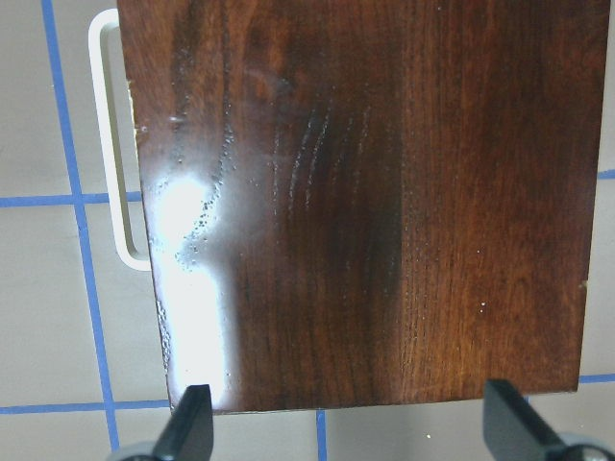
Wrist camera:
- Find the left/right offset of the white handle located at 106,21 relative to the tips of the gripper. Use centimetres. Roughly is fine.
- 15 centimetres to the left
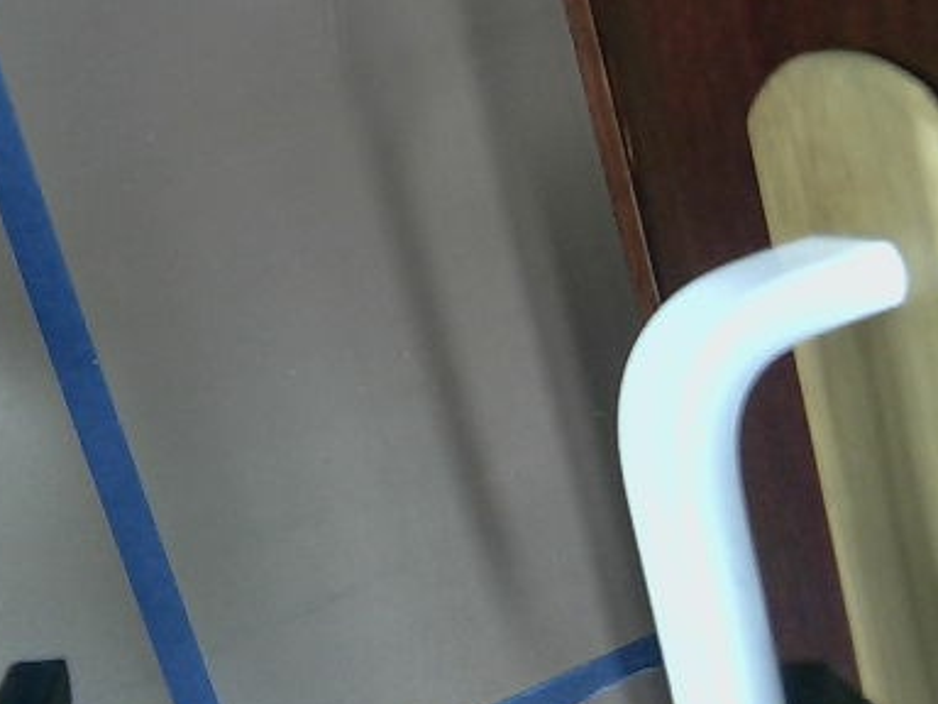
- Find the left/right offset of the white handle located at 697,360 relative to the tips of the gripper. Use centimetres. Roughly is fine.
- 3 centimetres to the right
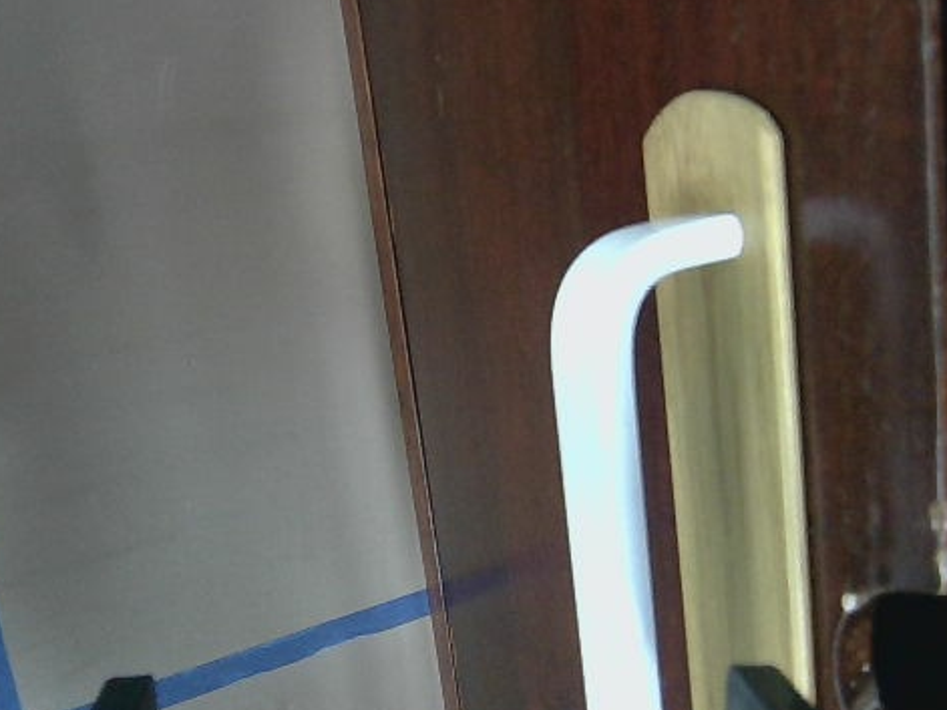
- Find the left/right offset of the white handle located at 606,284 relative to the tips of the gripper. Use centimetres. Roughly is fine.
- 3 centimetres to the right
